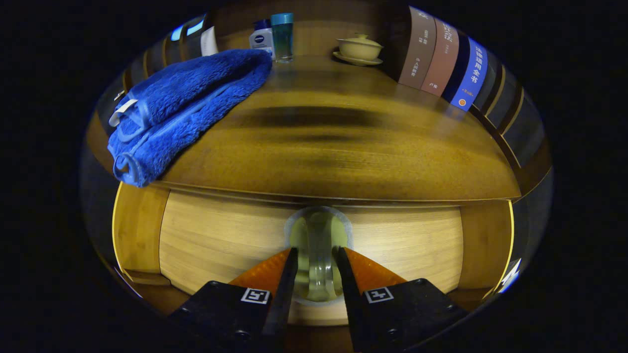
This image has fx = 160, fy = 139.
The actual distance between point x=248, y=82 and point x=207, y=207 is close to 13.8cm.
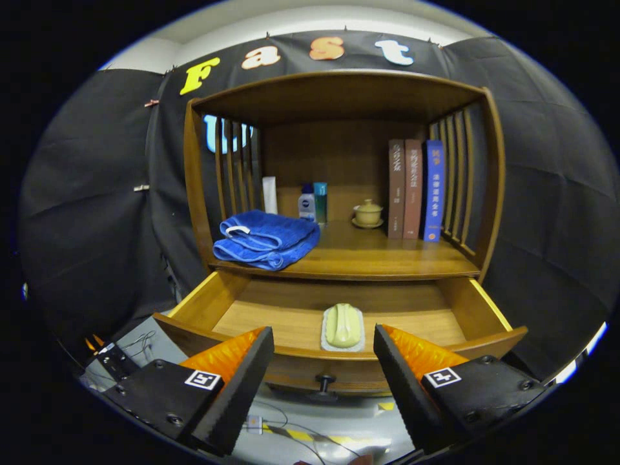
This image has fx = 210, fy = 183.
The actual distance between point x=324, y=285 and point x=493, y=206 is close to 40.7cm.
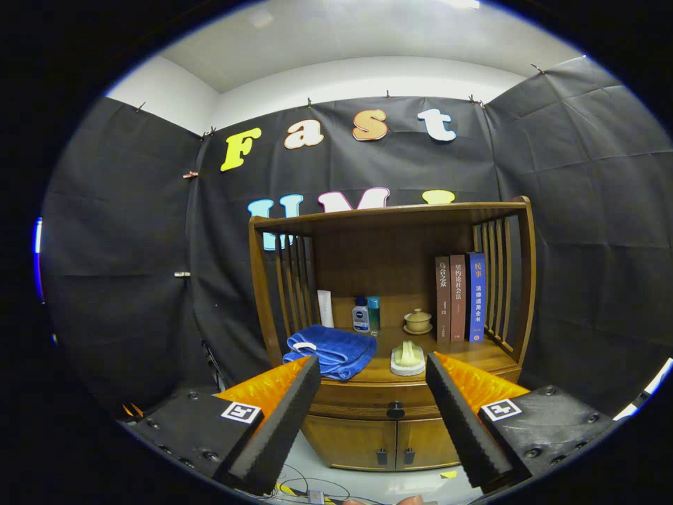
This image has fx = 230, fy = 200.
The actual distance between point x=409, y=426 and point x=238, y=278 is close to 110.5cm.
